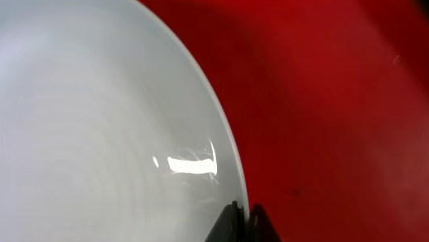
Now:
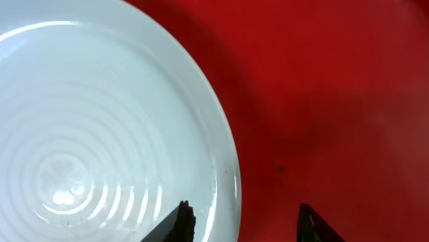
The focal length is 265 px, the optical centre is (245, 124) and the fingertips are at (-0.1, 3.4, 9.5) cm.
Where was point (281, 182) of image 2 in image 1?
[294, 202]
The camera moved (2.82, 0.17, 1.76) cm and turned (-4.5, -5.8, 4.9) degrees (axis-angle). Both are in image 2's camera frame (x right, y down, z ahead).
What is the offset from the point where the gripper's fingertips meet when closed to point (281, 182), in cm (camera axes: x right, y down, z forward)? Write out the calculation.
In image 1: (294, 202)
Lens distortion: small
With the camera's turn undone = (294, 202) rotated by (4.5, 5.8, -4.9) degrees = (327, 176)
Disparity in x = 327 - 281 = 46 px
Pixels from centre = 327 - 245 = 82 px
Depth = (focal length · move right - pixels from centre · move ahead) / disparity = (265 · 2.82 - 82 · 1.76) / 46 = (747.3 - 144.32) / 46 = 602.98 / 46 = 13.1 cm
Right of the camera = (x - centre x) · depth / focal length = (281 - 245) · 13.1 / 265 = 1.8 cm
Down from the camera = (y - centre y) · depth / focal length = (182 - 124) · 13.1 / 265 = 2.9 cm
From the fingertips = (right, down, depth) - fingertips = (1.8, 2.9, 13.1) - (-0.1, 3.4, 9.5) = (1.9, -0.5, 3.6) cm
Between the fingers? no
